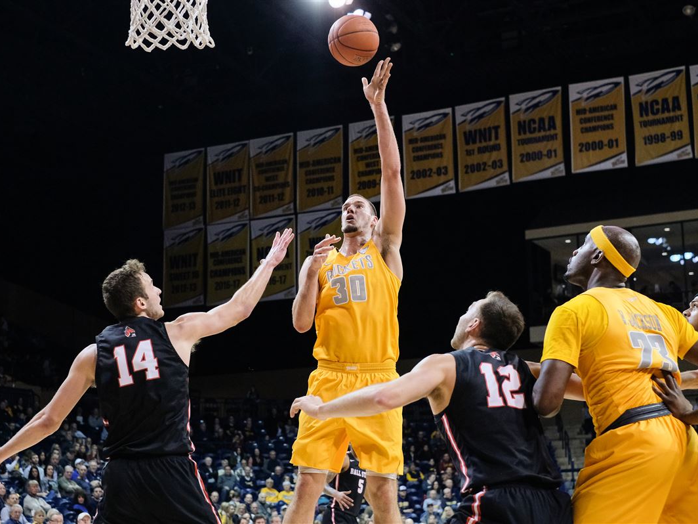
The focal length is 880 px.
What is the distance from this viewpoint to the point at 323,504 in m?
16.1

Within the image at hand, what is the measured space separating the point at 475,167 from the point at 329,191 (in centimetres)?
372

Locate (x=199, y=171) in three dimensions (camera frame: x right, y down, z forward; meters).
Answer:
(-3.91, -2.36, 22.99)

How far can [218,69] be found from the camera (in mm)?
22956

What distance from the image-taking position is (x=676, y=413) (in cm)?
428

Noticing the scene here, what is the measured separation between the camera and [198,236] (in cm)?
2283

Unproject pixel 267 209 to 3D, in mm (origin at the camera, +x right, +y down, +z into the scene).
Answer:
(-2038, -1312, 22102)

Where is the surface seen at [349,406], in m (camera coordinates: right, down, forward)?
(0.00, 0.65, 3.98)

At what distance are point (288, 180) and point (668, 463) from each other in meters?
18.4

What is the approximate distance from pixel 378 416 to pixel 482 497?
1.84 meters

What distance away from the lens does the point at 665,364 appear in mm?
4357

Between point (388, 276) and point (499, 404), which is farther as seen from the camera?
point (388, 276)

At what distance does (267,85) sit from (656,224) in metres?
10.2

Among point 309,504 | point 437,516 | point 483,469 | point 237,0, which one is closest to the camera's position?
point 483,469

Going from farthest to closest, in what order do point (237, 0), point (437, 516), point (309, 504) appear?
1. point (237, 0)
2. point (437, 516)
3. point (309, 504)

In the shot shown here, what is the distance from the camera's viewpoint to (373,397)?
153 inches

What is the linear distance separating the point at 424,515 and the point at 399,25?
11.2m

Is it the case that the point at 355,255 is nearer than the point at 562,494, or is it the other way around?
the point at 562,494

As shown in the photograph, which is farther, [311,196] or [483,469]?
[311,196]

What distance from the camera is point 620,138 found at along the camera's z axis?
18913 millimetres

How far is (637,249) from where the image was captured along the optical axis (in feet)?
14.9

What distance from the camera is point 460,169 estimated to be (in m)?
20.2

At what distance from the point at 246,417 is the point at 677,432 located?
63.7 ft
